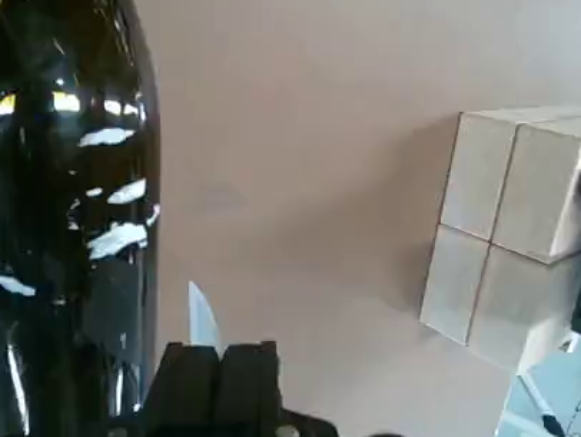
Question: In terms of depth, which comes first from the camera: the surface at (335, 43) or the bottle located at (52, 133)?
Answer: Weighing the surface at (335, 43) against the bottle located at (52, 133) for camera distance, the nearer is the bottle located at (52, 133).

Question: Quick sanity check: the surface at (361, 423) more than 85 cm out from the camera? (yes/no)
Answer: no

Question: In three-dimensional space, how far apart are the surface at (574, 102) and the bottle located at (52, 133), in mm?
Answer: The direct distance between the surface at (574, 102) and the bottle located at (52, 133) works out to 589 mm.

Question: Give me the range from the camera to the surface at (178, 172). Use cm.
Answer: In camera coordinates, the surface at (178, 172) has a depth of 29.2 cm.

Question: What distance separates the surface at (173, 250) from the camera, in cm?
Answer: The depth of the surface at (173, 250) is 30.7 cm.

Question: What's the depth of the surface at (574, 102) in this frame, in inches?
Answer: The camera is separated from the surface at (574, 102) by 23.8 in.

